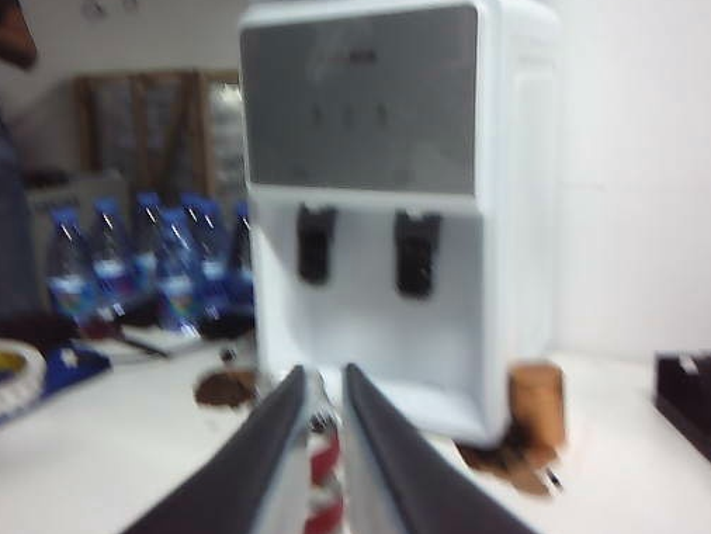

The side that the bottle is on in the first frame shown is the left.
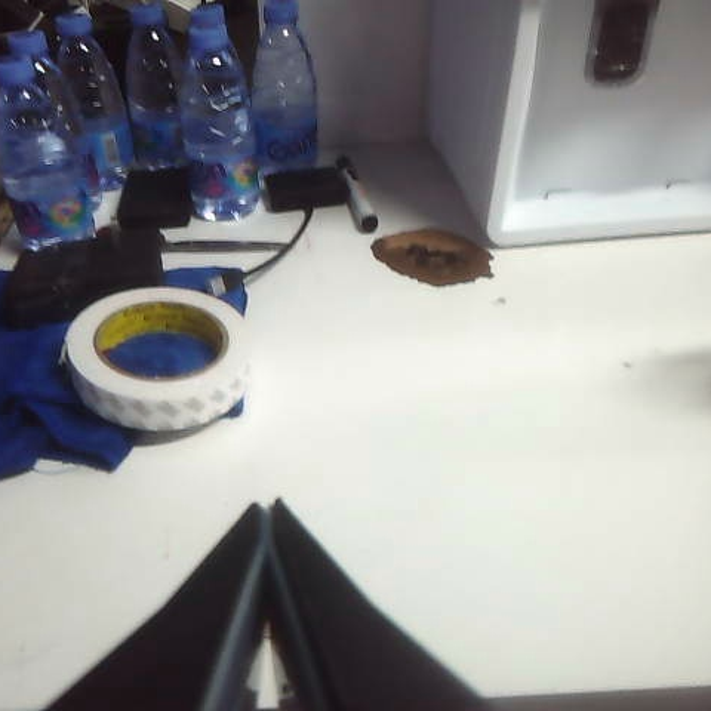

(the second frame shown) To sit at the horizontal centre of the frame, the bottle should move right.
